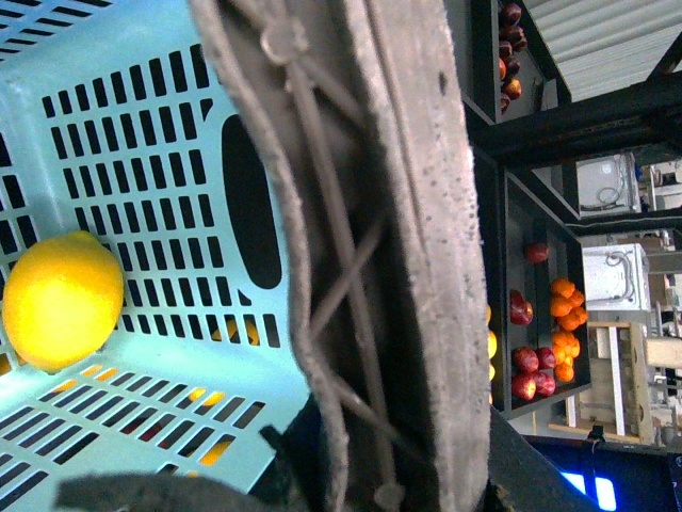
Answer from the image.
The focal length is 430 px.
nearest to cam (the spot at pixel [258, 336]|the spot at pixel [535, 456])	The spot at pixel [535, 456]
the spot at pixel [195, 262] camera depth	28.4 centimetres
Euclidean the spot at pixel [124, 381]–the spot at pixel [266, 373]	10.3 centimetres
distance camera to the spot at pixel [124, 381]	29.2 centimetres
